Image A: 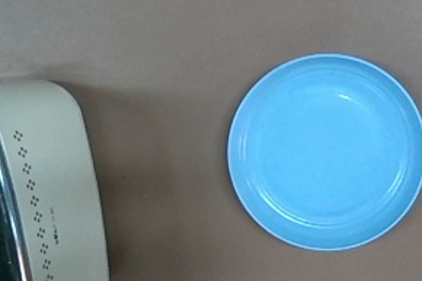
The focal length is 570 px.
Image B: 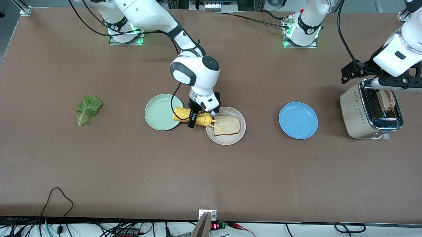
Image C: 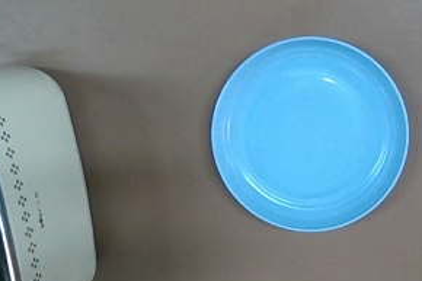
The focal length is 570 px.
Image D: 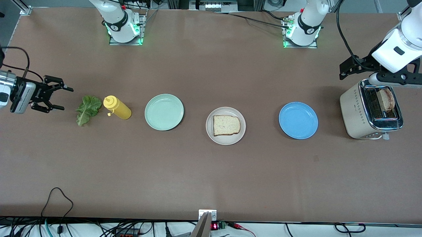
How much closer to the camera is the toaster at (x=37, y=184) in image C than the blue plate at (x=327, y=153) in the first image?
99 millimetres
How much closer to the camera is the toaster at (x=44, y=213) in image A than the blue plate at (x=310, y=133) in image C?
127 millimetres
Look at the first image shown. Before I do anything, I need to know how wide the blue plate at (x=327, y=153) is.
~201 millimetres
